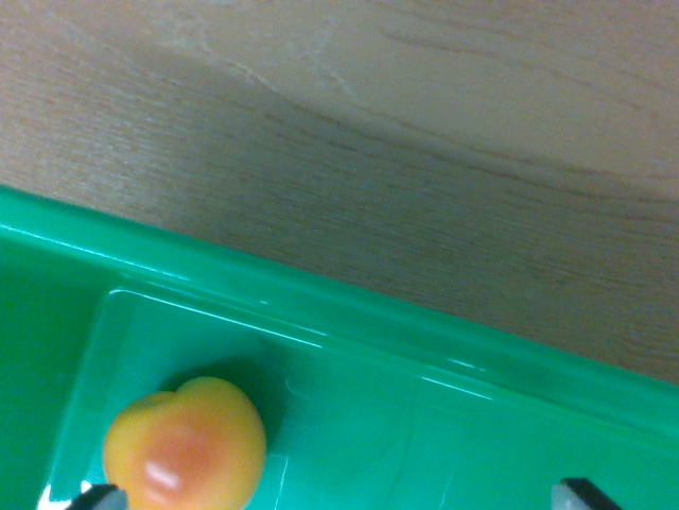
Using depth, how far is the point at (564,445) from the point at (189,277)?

about 200 mm

Using depth, how far is the point at (440,408) from the point at (620,283)?

about 98 mm

Using depth, how far is the point at (12,80) from the point at (556,152)?

about 247 mm

Let me know the depth of the point at (564,445).

about 289 mm

